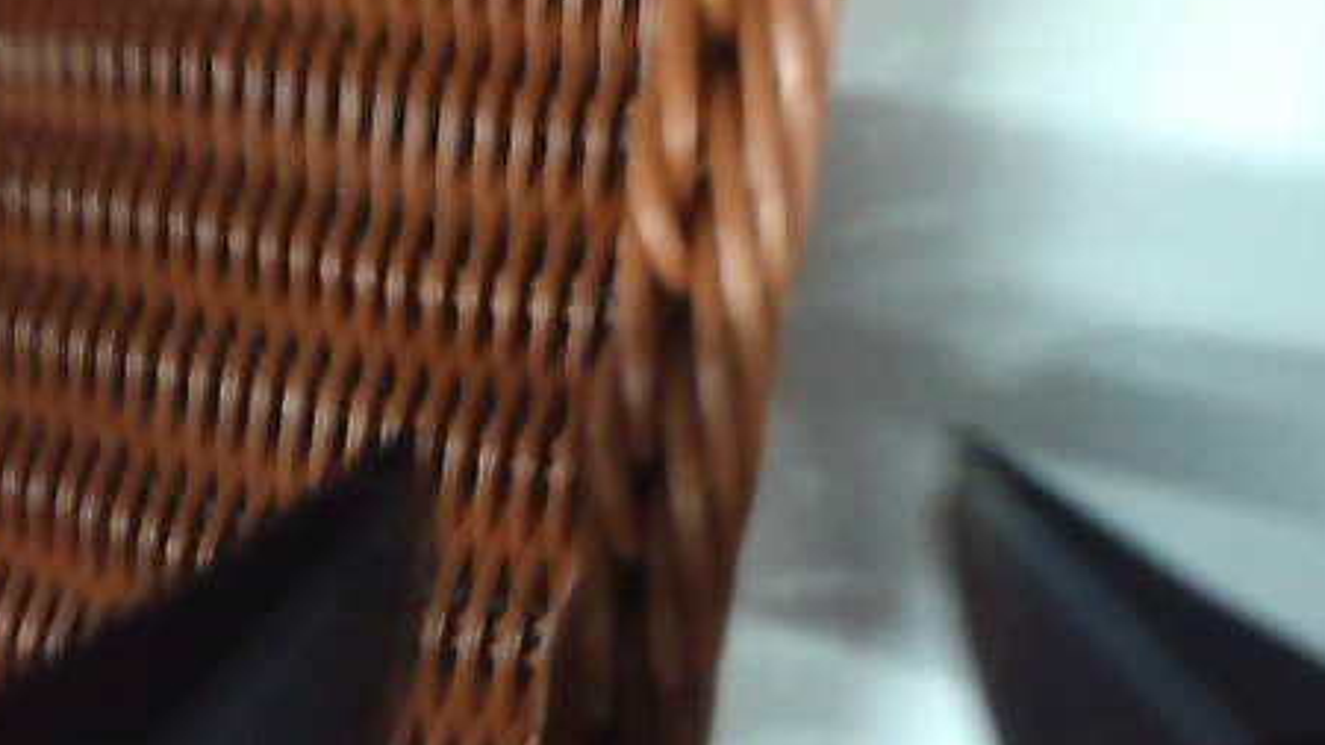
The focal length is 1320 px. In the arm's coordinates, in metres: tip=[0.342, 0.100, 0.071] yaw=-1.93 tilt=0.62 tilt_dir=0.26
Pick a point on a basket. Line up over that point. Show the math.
Basket: pixel (316, 95)
Going straight down, the gripper lands at: (699, 526)
Error right in the picture ≈ -0.075 m
Error up in the picture ≈ 0.053 m
Picture right, in the arm's axes = (cos(yaw), sin(yaw)) = (cos(-1.93), sin(-1.93)) = (-0.352, -0.936)
Picture up, in the arm's axes = (-sin(yaw), cos(yaw)) = (0.936, -0.352)
Move = error right * picture right + error up * picture up = -0.075 * (-0.352, -0.936) + 0.053 * (0.936, -0.352) = (0.076, 0.052) m
New position = tip + move = (0.342, 0.100) + (0.076, 0.052) = (0.418, 0.152) m
Distance to move = sqrt(0.076^2 + 0.052^2) = 0.092 m
Lined up before moving (within 0.02 m)? 0.092 >= 0.02, so no
